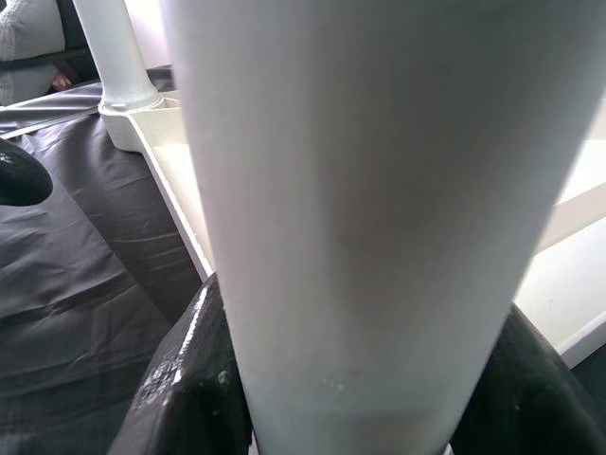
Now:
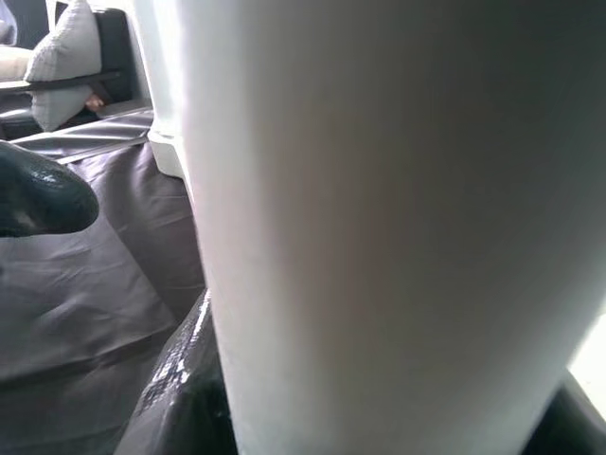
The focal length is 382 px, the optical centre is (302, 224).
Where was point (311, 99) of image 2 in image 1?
out of view
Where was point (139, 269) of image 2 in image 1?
[92, 226]
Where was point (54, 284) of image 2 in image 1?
[9, 246]
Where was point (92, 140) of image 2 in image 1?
[47, 112]
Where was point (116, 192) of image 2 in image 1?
[72, 160]
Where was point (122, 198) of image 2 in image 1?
[78, 165]
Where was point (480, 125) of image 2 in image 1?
out of view
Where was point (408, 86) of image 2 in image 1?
out of view
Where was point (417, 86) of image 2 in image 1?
out of view
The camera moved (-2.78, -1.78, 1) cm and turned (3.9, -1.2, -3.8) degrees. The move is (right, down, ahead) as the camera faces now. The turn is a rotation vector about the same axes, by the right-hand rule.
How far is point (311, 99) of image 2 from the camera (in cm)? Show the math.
Same point in image 1: out of view, so can't triangulate
Depth by eye: about 4.0 cm
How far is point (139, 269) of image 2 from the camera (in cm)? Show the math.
Same point in image 1: (92, 226)
Lens distortion: small
Without the rotation = (92, 226) rotated by (-3.9, 1.2, 3.8) degrees = (101, 238)
Shift in x = 101 - 139 = -38 px
Pixels from centre = 101 - 302 = -201 px
Depth = (focal length * move right - pixels from centre * move ahead) / shift = (382 * (-2.78) - (-201) * 1) / (-38) = (-1061.96 - (-201)) / (-38) = -860.96 / (-38) = 22.7 cm
